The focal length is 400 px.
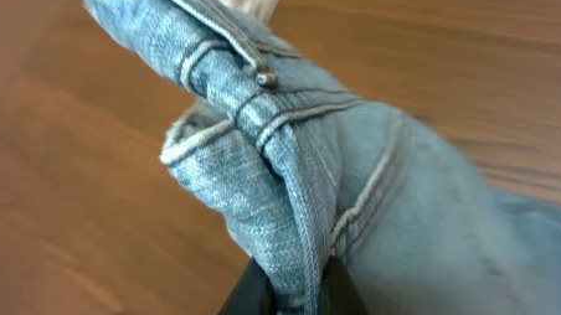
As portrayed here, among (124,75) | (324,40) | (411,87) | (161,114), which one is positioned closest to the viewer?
(411,87)

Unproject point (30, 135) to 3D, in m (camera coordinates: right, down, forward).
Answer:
(-0.362, -0.032, 0.591)

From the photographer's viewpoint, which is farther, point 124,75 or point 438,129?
point 124,75

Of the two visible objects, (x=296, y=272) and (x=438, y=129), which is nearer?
(x=296, y=272)

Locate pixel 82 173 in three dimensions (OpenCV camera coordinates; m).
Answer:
(-0.247, 0.019, 0.513)

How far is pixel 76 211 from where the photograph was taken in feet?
1.619

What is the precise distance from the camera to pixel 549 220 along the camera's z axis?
25.1 cm

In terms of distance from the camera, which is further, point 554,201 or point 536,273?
point 554,201

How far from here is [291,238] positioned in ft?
0.272

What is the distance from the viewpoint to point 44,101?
0.609m

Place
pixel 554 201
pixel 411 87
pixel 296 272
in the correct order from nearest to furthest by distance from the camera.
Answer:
1. pixel 296 272
2. pixel 554 201
3. pixel 411 87

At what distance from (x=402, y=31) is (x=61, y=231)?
0.448m

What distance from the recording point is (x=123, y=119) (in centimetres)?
51.5

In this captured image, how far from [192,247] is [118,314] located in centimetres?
10.2

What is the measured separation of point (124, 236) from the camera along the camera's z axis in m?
0.447

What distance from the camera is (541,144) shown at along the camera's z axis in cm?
30.0

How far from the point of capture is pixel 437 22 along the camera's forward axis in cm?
37.2

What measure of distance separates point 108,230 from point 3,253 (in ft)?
0.578

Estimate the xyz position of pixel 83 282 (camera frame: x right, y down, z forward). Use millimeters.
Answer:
(-212, 134, 450)

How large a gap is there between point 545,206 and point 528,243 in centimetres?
2.7

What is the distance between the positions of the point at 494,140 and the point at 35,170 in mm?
560

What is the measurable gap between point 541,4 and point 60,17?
70.4cm

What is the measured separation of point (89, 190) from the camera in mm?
496
